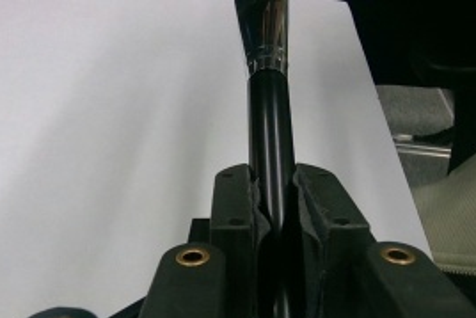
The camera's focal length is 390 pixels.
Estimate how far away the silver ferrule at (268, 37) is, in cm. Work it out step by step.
Real size ≈ 1.5 cm
Edges: (242, 37), (286, 37)
Size in pixels = 286 − 242 = 44 px
Distance from the camera = focal length × real size / size in pixels = 390 × 1.5 / 44 = 13.3 cm
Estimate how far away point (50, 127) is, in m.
0.26
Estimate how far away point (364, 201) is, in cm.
22.5
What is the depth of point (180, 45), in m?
0.35
